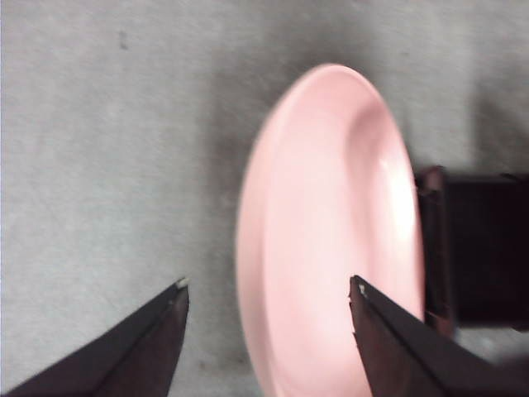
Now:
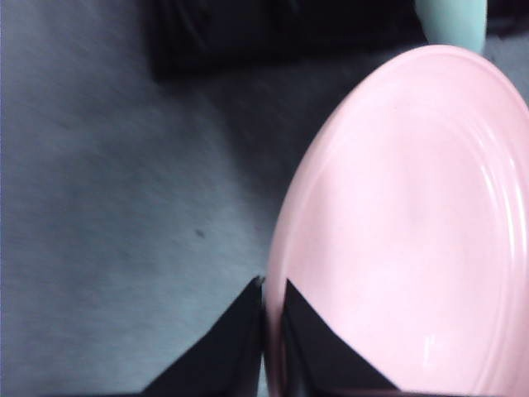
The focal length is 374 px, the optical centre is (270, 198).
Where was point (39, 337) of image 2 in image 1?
out of view
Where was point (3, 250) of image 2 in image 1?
out of view
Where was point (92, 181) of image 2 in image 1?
out of view
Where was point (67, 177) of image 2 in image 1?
out of view
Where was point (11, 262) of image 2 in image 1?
out of view
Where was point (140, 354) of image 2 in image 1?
out of view
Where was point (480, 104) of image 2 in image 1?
out of view
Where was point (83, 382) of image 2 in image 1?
out of view
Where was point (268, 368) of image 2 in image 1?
on the gripper
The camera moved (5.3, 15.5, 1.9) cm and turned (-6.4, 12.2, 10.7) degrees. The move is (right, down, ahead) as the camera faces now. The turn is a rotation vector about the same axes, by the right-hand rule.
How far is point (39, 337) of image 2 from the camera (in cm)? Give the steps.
Match in image 1: out of view, so can't triangulate
Estimated depth ~ 25.5 cm
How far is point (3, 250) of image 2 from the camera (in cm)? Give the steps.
Match in image 1: out of view, so can't triangulate
Estimated depth ~ 25.2 cm
